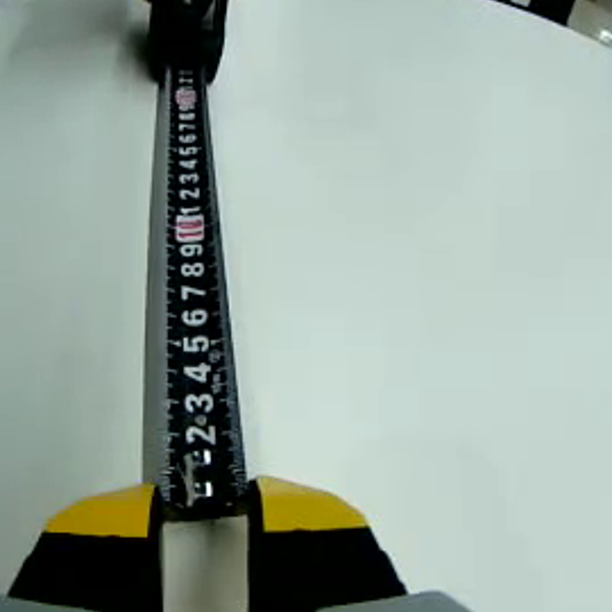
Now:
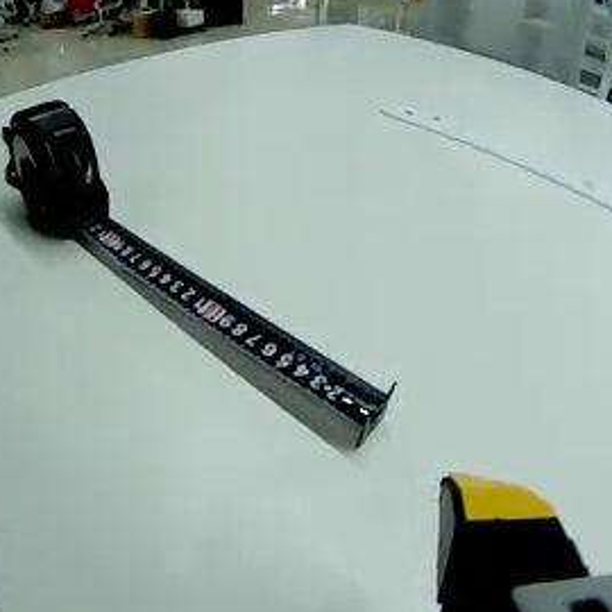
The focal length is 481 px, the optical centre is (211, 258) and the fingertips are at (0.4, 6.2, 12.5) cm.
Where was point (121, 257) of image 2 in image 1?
[175, 118]
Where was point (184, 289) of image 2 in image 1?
[192, 185]
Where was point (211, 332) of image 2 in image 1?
[165, 252]
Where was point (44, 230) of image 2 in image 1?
[149, 64]
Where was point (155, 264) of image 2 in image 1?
[196, 143]
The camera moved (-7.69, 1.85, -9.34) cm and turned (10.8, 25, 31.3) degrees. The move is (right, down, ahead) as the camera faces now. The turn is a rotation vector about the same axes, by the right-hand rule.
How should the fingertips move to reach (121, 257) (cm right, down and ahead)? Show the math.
Match in image 1: (175, 118)
Lens distortion: small
Corrected for the turn = (175, 118) rotated by (-10.8, -25, -31.3) degrees = (-99, 300)
Shift in x = -99 - 121 = -220 px
Pixels from centre = -99 - 211 = -310 px
Depth = (focal length * move right - pixels from centre * move ahead) / shift = (481 * (-7.69) - (-310) * (-9.34)) / (-220) = (-3698.89 - 2895.4) / (-220) = -6594.29 / (-220) = 30.0 cm
Right of the camera = (x - centre x) * depth / focal length = (121 - 211) * 30.0 / 481 = -5.6 cm
Down from the camera = (y - centre y) * depth / focal length = (257 - 258) * 30.0 / 481 = -0.1 cm
Offset = (right, down, depth) - fingertips = (-5.6, -0.1, 30.0) - (0.4, 6.2, 12.5) = (-6.0, -6.3, 17.5) cm
Between the fingers? no
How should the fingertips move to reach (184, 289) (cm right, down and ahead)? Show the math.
Match in image 1: (192, 185)
Lens distortion: small
Corrected for the turn = (192, 185) rotated by (-10.8, -25, -31.3) degrees = (-41, 355)
Shift in x = -41 - 184 = -225 px
Pixels from centre = -41 - 211 = -252 px
Depth = (focal length * move right - pixels from centre * move ahead) / shift = (481 * (-7.69) - (-252) * (-9.34)) / (-225) = (-3698.89 - 2353.68) / (-225) = -6052.57 / (-225) = 26.9 cm
Right of the camera = (x - centre x) * depth / focal length = (184 - 211) * 26.9 / 481 = -1.5 cm
Down from the camera = (y - centre y) * depth / focal length = (289 - 258) * 26.9 / 481 = 1.7 cm
Offset = (right, down, depth) - fingertips = (-1.5, 1.7, 26.9) - (0.4, 6.2, 12.5) = (-1.9, -4.5, 14.4) cm
Between the fingers? no
